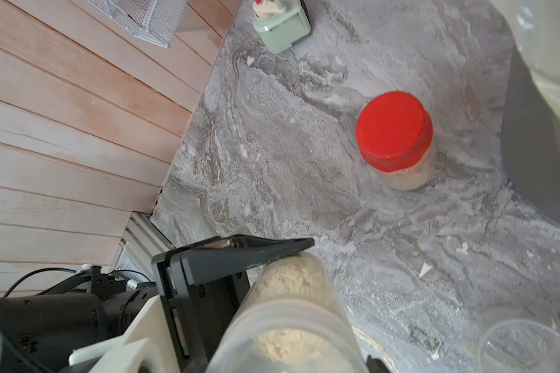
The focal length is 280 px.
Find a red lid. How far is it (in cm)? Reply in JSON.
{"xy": [395, 127], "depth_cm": 26.5}
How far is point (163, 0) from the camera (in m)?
0.456
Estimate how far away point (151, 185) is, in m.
0.720
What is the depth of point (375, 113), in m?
0.276
